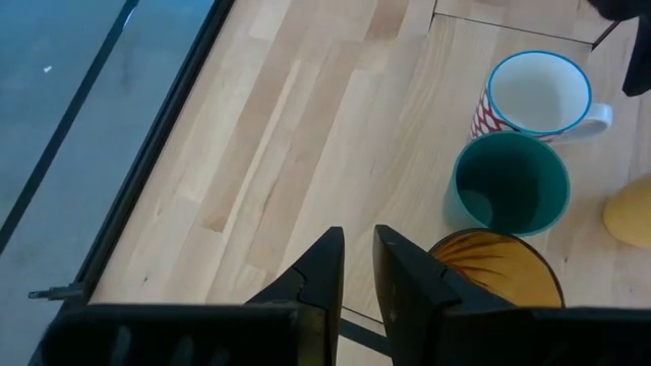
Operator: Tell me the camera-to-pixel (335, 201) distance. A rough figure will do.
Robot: 44 cm
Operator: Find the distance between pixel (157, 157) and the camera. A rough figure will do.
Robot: 50 cm
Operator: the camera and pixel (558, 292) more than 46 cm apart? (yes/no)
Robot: No
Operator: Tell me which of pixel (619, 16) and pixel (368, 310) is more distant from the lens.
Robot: Pixel (368, 310)
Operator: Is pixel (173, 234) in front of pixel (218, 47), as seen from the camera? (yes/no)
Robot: Yes
